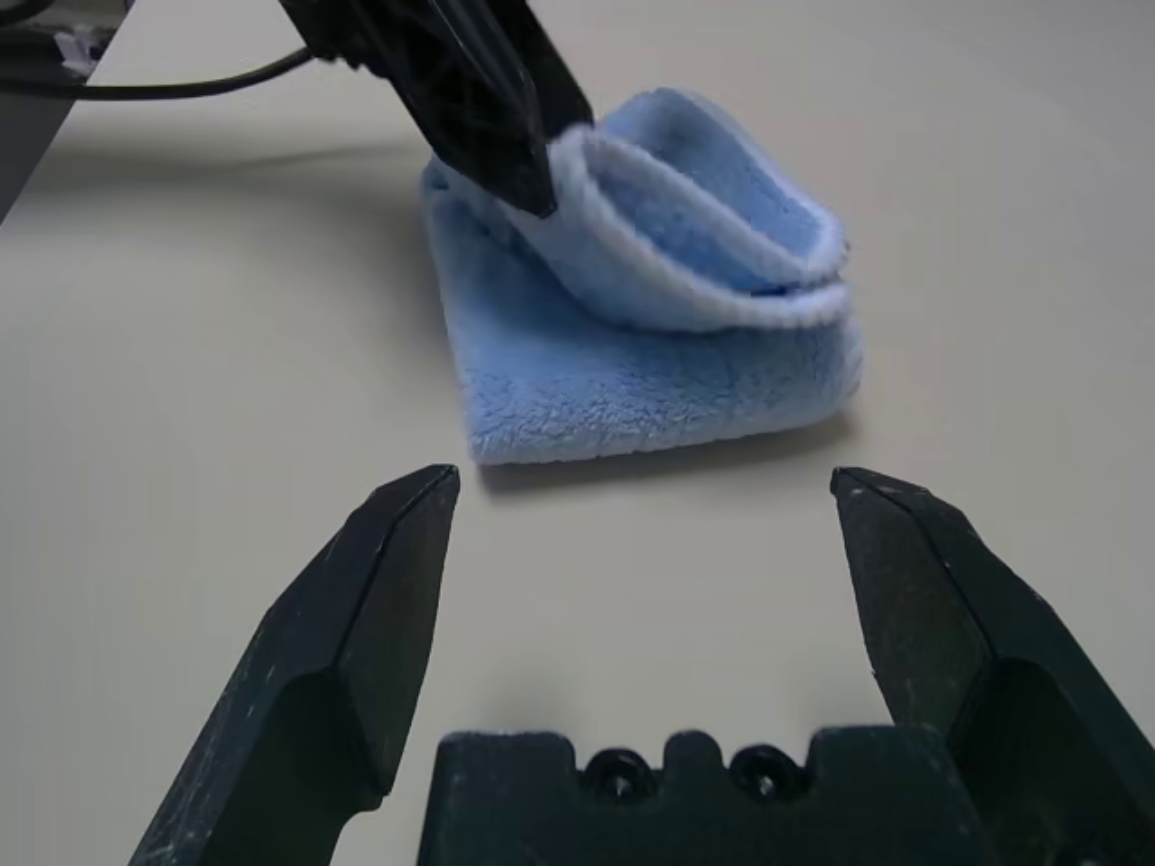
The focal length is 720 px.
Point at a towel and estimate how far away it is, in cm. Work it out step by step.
Location: (672, 311)
Edge pixels: (445, 313), (844, 236)
Size in the image = √((844 − 445)² + (313 − 236)²) = 406 px
Actual size ≈ 13.6 cm
Distance = focal length × actual size ÷ size in the image = 720 × 13.6 ÷ 406 = 24.1 cm
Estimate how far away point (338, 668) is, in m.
0.076
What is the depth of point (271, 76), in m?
0.373
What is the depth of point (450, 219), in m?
0.264
